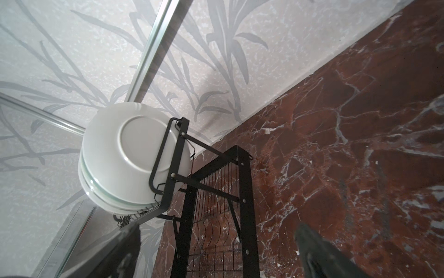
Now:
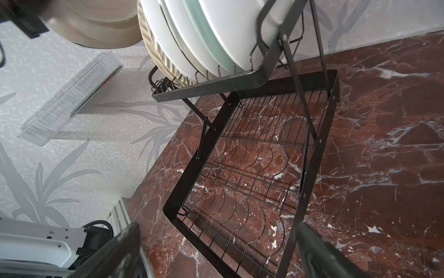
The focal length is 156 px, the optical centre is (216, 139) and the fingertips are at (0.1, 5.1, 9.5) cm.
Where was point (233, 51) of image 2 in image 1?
[144, 200]
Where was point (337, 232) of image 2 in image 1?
[284, 268]
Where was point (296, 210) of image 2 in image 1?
[244, 269]
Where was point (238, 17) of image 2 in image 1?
[138, 186]
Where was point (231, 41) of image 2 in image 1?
[141, 197]
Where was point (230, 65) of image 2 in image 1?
[149, 204]
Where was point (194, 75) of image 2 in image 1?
[137, 213]
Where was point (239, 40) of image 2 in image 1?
[145, 194]
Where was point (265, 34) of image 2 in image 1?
[159, 181]
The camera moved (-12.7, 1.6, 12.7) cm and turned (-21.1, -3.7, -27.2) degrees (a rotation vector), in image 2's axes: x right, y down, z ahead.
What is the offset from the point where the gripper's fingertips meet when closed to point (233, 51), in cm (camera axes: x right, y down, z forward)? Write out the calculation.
Same point in image 1: (144, 200)
Lens distortion: small
Corrected for the turn = (144, 200) rotated by (21.1, 3.7, 27.2) degrees = (152, 107)
Shift in x = 152 − 233 = -81 px
Pixels from centre = 152 − 216 = -64 px
Depth = (focal length × move right − pixels from centre × move ahead) / shift = (156 × (-12.7) − (-64) × 12.7) / (-81) = (-1981.2 − (-812.8)) / (-81) = -1168.4 / (-81) = 14.4 cm
Right of the camera ≈ 1.6 cm
Down from the camera ≈ -7.6 cm
Offset = (right, down, depth) − fingertips = (1.6, -7.6, 14.4) − (0.1, 5.1, 9.5) = (1.5, -12.7, 4.9) cm
Between the fingers? no
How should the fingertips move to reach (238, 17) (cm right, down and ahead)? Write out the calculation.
Same point in image 1: (138, 186)
Lens distortion: small
Corrected for the turn = (138, 186) rotated by (21.1, 3.7, 27.2) degrees = (151, 92)
Shift in x = 151 − 238 = -87 px
Pixels from centre = 151 − 216 = -65 px
Depth = (focal length × move right − pixels from centre × move ahead) / shift = (156 × (-12.7) − (-65) × 12.7) / (-87) = (-1981.2 − (-825.5)) / (-87) = -1155.7 / (-87) = 13.3 cm
Right of the camera ≈ 1.9 cm
Down from the camera ≈ -9.8 cm
Offset = (right, down, depth) − fingertips = (1.9, -9.8, 13.3) − (0.1, 5.1, 9.5) = (1.8, -14.9, 3.8) cm
Between the fingers? no
